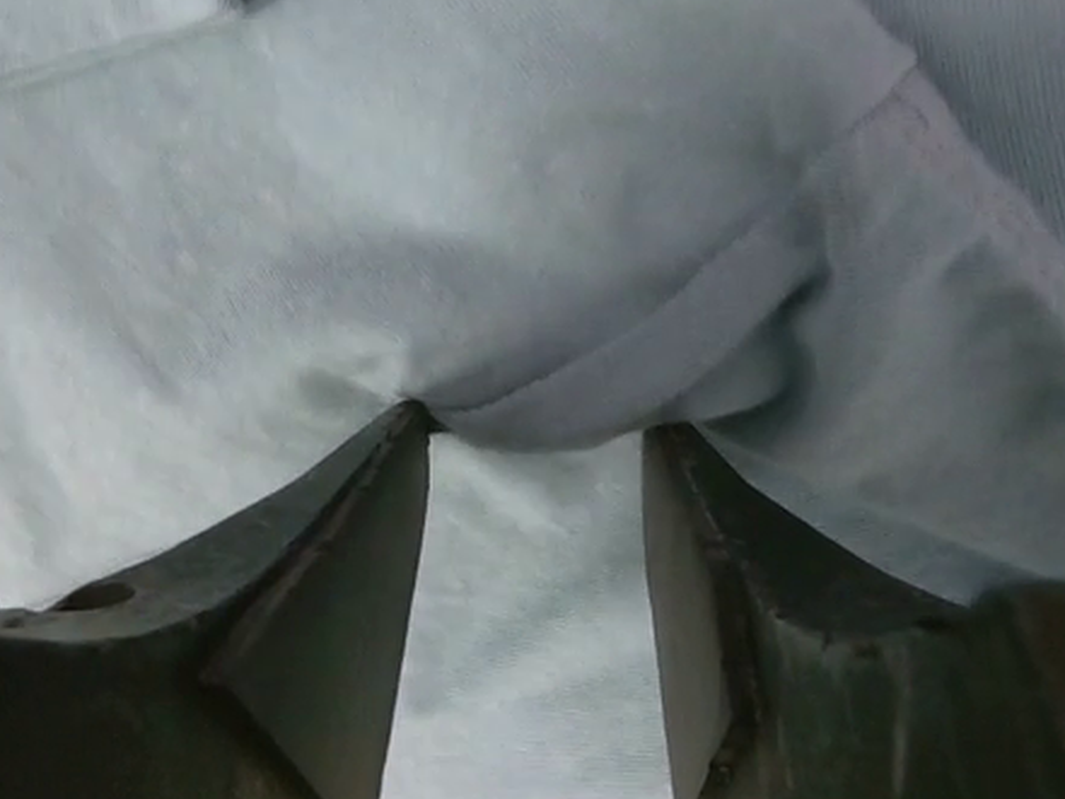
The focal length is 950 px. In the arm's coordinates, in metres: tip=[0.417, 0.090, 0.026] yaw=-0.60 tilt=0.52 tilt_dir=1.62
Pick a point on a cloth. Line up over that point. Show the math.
Cloth: at (812, 92)
Spot straight below the gripper: (531, 421)
Gap right in the image ≈ 0.037 m
Gap up in the image ≈ 0.054 m
Image right, in the arm's axes = (cos(yaw), sin(yaw)) = (cos(-0.60), sin(-0.60)) = (0.825, -0.565)
Image up, in the arm's axes = (-sin(yaw), cos(yaw)) = (0.565, 0.825)
Move = gap right × image right + gap up × image up = 0.037 × (0.825, -0.565) + 0.054 × (0.565, 0.825) = (0.061, 0.024) m
Target = tip + move = (0.417, 0.090) + (0.061, 0.024) = (0.478, 0.114) m
Length of the move = √(0.061² + 0.024²) = 0.066 m
Lined up before the move (within 0.02 m)? 0.066 ≥ 0.02, so no
